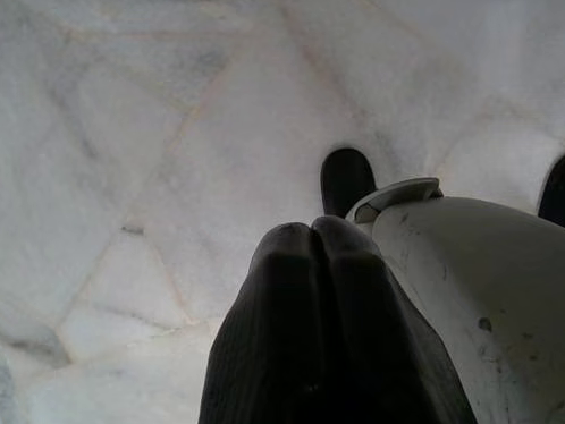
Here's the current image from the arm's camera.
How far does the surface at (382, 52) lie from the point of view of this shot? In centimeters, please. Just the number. 61.1
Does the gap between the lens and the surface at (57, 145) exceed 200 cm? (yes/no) No
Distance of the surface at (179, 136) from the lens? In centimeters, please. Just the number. 64.4
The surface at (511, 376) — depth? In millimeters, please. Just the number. 111
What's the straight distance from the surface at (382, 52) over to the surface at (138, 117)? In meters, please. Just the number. 0.342
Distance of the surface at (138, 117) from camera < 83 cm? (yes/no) Yes
